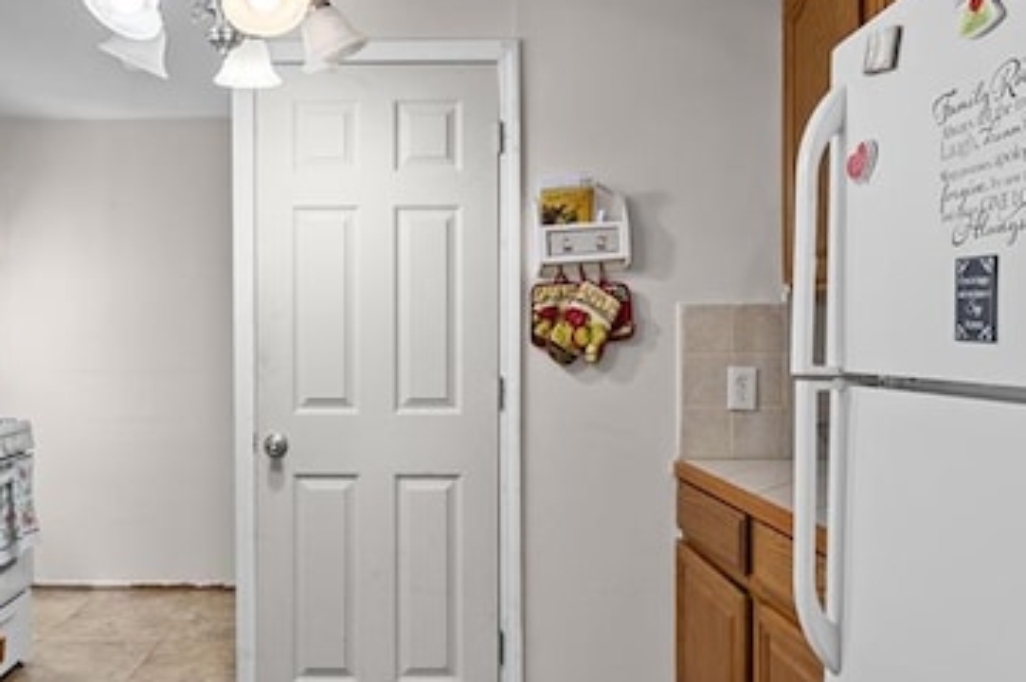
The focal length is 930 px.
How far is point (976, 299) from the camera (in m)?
0.973
